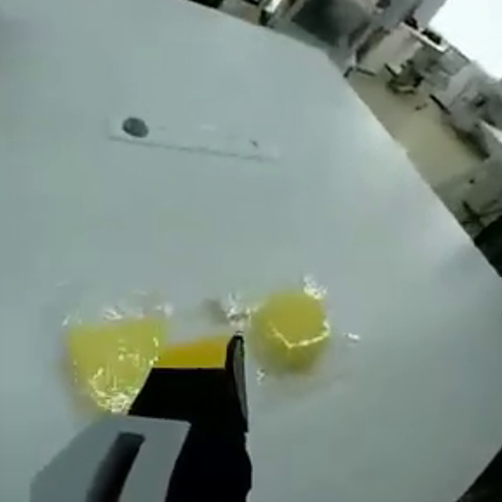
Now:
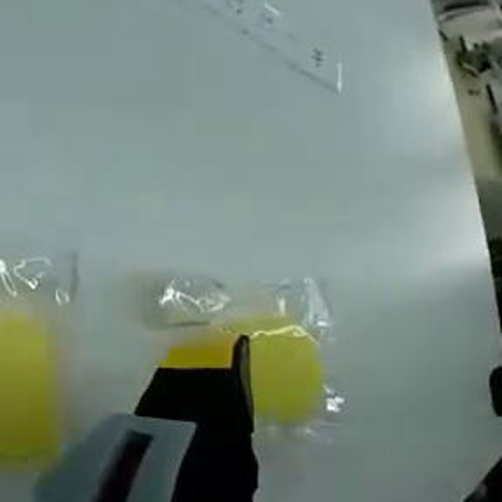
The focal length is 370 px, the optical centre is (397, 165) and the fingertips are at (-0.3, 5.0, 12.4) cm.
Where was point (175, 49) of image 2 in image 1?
[168, 176]
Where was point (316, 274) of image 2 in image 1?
[312, 272]
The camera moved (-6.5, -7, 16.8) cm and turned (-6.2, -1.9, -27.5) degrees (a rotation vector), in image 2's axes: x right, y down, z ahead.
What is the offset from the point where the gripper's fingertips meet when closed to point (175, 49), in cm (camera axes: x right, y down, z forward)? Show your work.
In image 1: (168, 176)
Lens distortion: too large to triangulate
Estimated depth ~ 24.4 cm
Right of the camera ~ -17.6 cm
Down from the camera ~ -9.2 cm
Offset = (right, down, depth) - fingertips = (-17.6, -9.2, 24.4) - (-0.3, 5.0, 12.4) = (-17.3, -14.2, 12.0) cm
Between the fingers? no
